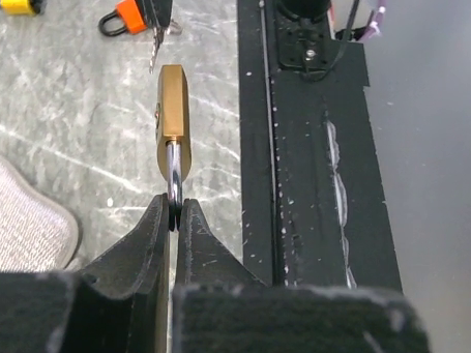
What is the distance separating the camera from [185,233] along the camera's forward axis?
0.106 metres

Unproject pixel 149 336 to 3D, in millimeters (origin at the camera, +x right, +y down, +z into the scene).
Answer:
(-13, 25, 62)

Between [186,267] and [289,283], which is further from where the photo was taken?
[289,283]

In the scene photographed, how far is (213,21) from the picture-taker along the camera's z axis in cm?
50.4

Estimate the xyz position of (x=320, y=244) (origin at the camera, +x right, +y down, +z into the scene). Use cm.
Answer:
(8.4, 6.8, 42.0)

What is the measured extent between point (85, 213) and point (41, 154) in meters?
0.080

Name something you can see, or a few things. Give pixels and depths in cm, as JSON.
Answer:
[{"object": "brass padlock", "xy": [173, 116], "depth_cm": 13.3}, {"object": "bench", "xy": [23, 95], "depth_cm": 42.0}]

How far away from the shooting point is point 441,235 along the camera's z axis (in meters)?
0.448

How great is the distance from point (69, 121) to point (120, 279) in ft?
1.266

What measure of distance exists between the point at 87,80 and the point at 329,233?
1.021 feet

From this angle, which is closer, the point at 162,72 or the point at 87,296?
the point at 87,296

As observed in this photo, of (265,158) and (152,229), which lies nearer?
(152,229)

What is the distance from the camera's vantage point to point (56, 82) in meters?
0.433

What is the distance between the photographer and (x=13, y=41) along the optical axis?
1.448ft

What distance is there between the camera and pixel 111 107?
43.4 cm

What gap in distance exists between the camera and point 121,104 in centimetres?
43.8

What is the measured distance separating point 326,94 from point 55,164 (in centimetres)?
31.6

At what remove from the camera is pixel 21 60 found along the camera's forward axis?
0.435m
